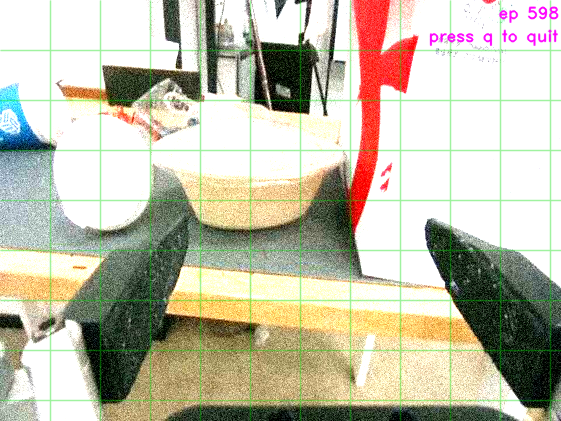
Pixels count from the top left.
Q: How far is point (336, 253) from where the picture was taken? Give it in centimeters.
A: approx. 31.7 centimeters
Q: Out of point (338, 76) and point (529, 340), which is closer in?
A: point (529, 340)
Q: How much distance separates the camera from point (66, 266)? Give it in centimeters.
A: approx. 26.3 centimeters
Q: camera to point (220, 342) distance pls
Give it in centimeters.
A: approx. 125.3 centimeters
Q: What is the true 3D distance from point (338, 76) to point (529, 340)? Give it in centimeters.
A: approx. 281.0 centimeters
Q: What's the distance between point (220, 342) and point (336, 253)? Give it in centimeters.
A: approx. 107.3 centimeters
